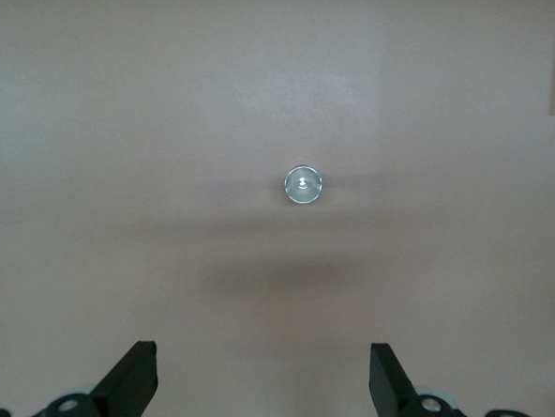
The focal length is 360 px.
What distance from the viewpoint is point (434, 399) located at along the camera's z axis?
11.1 centimetres

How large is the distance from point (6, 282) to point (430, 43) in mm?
792

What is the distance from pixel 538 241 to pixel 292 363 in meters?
0.468

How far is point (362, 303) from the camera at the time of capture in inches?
24.31

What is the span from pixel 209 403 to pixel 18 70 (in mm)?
634

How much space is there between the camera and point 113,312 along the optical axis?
24.93 inches

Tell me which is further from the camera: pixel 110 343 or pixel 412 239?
pixel 110 343

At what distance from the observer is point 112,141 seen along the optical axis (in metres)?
0.579

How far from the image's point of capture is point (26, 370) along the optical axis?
2.159 ft

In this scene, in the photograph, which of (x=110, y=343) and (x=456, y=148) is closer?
(x=456, y=148)

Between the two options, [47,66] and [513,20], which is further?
[47,66]

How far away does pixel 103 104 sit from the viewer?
56.8cm

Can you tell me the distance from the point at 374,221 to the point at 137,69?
44.0 centimetres

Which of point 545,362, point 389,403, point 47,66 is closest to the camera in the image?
point 389,403

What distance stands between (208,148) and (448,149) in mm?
379

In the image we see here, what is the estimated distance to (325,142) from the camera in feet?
1.866

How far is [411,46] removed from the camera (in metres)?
0.538

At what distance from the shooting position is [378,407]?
156mm

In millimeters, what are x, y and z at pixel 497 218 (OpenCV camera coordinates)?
(361, 16, 582)

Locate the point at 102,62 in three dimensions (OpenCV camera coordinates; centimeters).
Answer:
(-26.5, -22.1, 55.6)

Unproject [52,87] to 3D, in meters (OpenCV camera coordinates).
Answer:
(-0.345, -0.186, 0.566)

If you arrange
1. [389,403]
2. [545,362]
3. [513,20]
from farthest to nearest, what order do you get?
1. [545,362]
2. [513,20]
3. [389,403]

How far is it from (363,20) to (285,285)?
1.416ft
